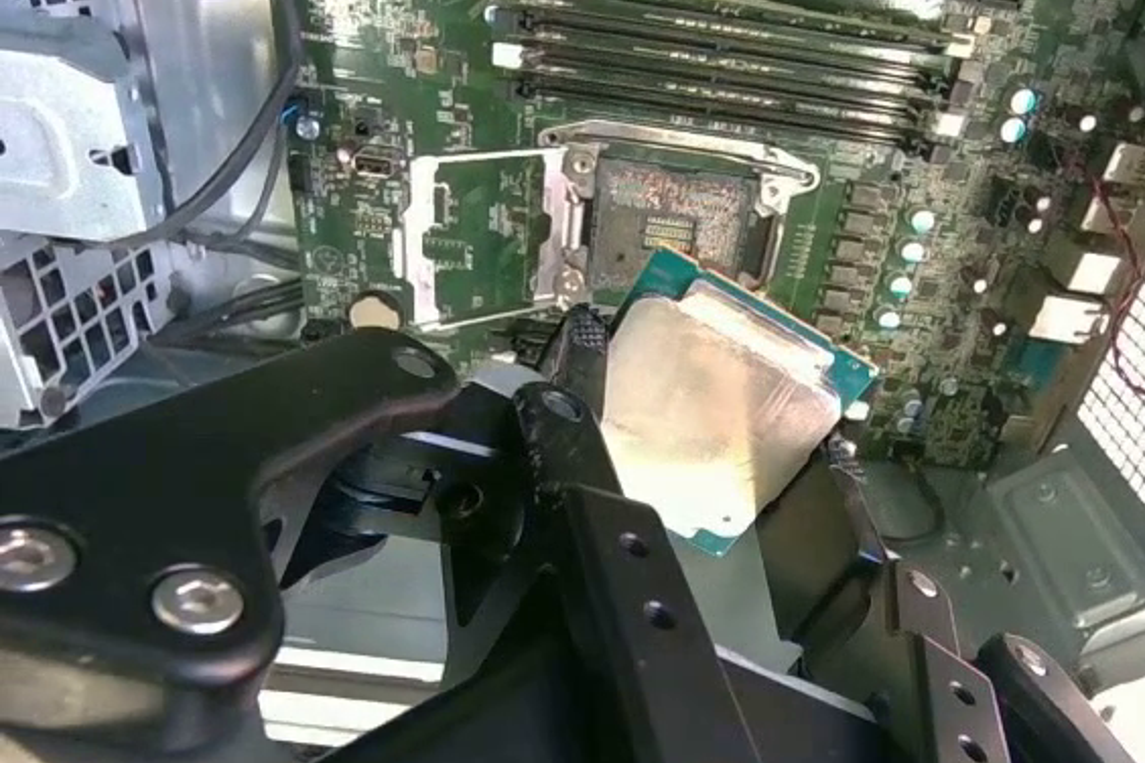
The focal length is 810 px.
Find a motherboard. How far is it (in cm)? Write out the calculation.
Position in the image: (855, 145)
Edge pixels: (299, 223), (1076, 223)
Apparent size = 1076 - 299 = 777 px
Physical size ≈ 29.1 cm
Distance = focal length * physical size / apparent size = 810 * 29.1 / 777 = 30.3 cm
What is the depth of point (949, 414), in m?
0.352
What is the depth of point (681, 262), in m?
0.132
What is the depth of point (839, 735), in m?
0.085
